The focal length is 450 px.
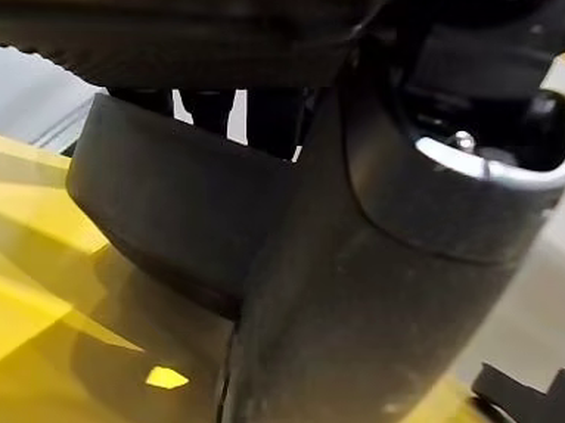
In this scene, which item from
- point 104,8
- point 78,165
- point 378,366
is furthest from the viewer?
point 78,165

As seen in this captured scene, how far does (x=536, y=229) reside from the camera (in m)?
0.066

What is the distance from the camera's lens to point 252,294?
8.6 centimetres

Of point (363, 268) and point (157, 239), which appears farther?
point (157, 239)

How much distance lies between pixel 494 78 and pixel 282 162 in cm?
4.4

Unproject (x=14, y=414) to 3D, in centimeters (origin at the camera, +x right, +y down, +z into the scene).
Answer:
(-5.4, 4.1, 8.9)

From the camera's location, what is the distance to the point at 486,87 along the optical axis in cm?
6.4

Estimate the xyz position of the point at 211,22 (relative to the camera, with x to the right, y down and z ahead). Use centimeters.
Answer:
(-1.0, -2.6, 6.0)

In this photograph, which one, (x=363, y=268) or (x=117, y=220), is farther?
(x=117, y=220)

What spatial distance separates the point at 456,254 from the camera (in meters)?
0.067

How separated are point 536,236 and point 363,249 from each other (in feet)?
0.079

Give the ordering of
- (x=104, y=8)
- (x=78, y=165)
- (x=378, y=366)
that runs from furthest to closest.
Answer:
(x=78, y=165) > (x=378, y=366) > (x=104, y=8)

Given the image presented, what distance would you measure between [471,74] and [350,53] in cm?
1.7

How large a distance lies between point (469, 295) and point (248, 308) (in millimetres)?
38

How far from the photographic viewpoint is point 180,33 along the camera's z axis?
61 millimetres

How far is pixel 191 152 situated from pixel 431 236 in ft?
0.177

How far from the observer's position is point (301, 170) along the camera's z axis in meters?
0.075

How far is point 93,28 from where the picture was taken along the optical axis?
62 millimetres

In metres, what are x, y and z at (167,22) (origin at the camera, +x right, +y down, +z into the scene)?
(-0.016, -0.027, 0.060)

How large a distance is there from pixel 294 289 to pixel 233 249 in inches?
0.93

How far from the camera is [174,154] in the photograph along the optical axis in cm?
9.7

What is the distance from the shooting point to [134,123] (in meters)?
0.100

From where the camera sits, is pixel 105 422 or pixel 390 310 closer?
pixel 390 310
